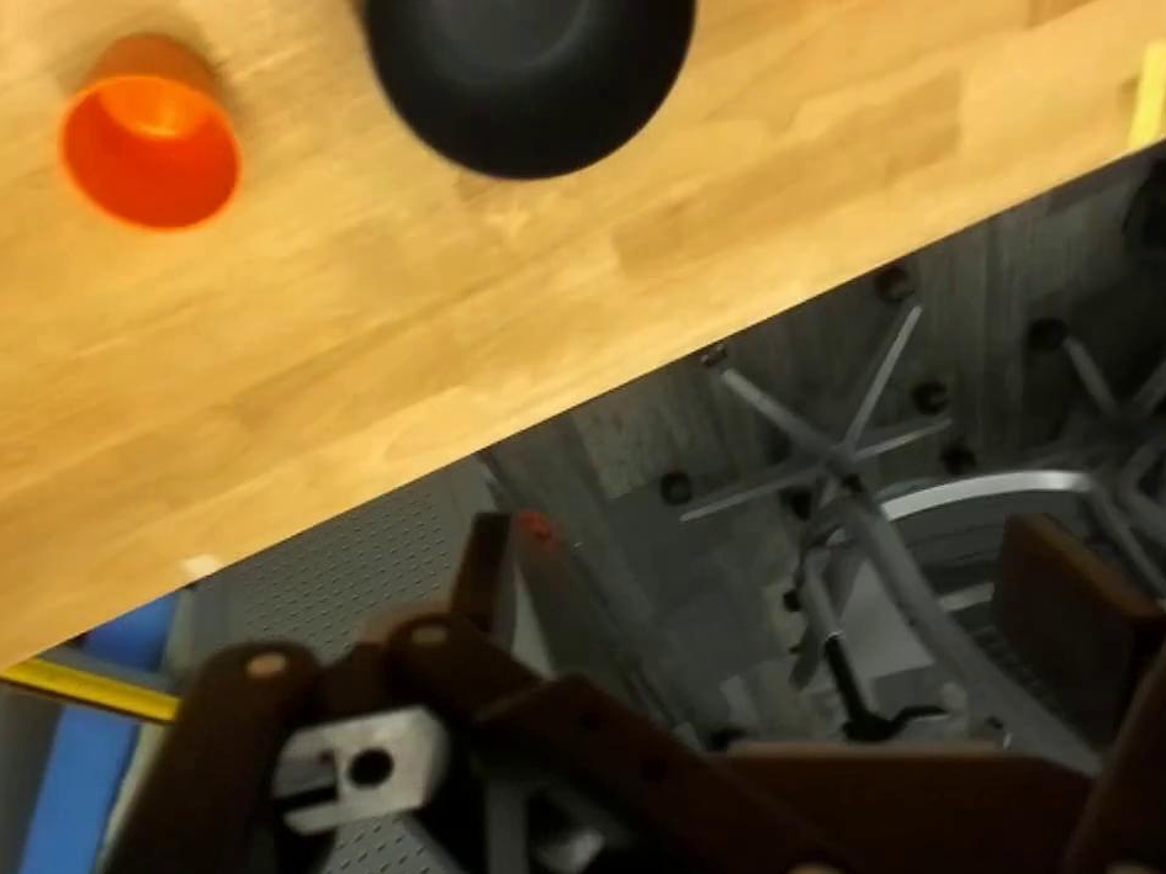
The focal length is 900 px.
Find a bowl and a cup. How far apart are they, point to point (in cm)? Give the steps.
Bowl: pixel (534, 86), depth ≈ 51.7 cm
Cup: pixel (152, 137), depth ≈ 47.8 cm
Gap in the image plane ≈ 20.4 cm
Depth gap = 51.7 - 47.8 = 3.9 cm
Straight-line distance = sqrt(gap in the image plane^2 + depth gap^2) = sqrt(20.4^2 + 3.9^2) = 20.8 cm
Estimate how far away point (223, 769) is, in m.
0.09
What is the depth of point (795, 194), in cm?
64.8
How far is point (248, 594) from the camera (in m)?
1.36
